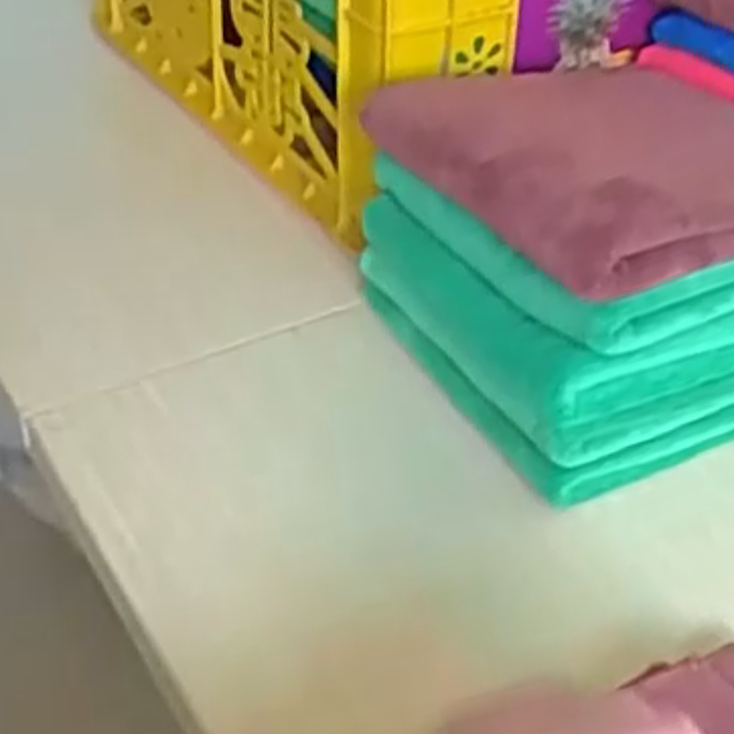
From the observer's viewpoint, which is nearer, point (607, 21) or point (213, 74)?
point (607, 21)

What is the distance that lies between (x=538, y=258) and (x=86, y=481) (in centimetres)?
22.5

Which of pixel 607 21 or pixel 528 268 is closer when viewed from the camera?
pixel 528 268

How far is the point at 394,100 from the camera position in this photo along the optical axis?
1.999 feet

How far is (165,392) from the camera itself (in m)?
0.657

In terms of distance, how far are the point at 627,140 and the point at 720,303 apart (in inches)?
3.12

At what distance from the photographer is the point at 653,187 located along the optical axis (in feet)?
1.628

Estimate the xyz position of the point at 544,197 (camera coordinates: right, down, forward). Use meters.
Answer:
(0.072, -0.069, 0.515)

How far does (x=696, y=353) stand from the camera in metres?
0.539

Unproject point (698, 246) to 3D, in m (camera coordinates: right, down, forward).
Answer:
(0.133, -0.048, 0.508)

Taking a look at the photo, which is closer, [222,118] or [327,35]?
[327,35]

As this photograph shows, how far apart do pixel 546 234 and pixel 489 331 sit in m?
0.082

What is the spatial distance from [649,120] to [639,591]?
19.9 cm

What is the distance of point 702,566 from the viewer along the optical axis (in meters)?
0.539

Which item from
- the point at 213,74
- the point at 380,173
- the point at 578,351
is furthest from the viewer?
the point at 213,74

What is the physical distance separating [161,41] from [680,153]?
484 millimetres

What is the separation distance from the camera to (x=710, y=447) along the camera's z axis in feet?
1.946

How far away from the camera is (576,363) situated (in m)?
0.513

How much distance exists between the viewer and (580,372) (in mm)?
514

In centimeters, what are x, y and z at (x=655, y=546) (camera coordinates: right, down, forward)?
(12.4, 7.6, 55.1)

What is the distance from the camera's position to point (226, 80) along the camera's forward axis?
80.9cm

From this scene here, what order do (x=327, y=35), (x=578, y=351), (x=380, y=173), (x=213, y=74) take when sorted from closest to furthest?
1. (x=578, y=351)
2. (x=380, y=173)
3. (x=327, y=35)
4. (x=213, y=74)

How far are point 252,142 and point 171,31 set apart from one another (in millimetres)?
130
